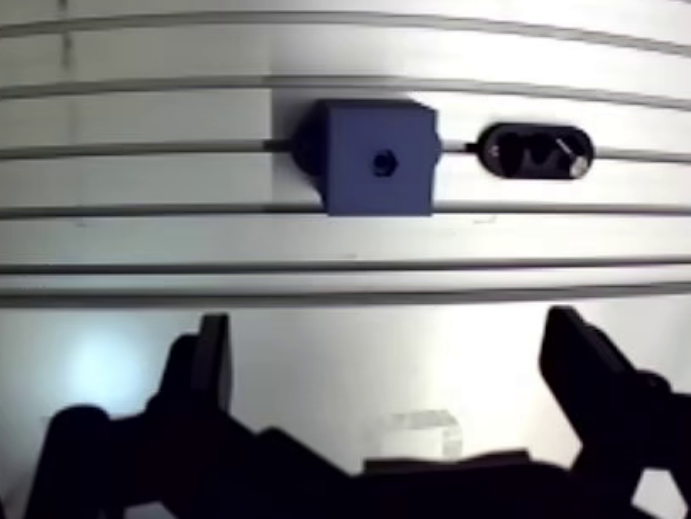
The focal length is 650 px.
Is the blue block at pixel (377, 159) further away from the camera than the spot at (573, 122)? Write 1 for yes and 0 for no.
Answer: 0
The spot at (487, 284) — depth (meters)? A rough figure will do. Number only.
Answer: 0.56
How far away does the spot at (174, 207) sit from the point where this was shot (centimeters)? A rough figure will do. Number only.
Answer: 50
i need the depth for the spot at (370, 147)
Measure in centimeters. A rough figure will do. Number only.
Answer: 43
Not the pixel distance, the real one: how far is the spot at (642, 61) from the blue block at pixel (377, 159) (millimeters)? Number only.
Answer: 270
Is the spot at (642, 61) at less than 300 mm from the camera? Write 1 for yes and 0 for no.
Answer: 0
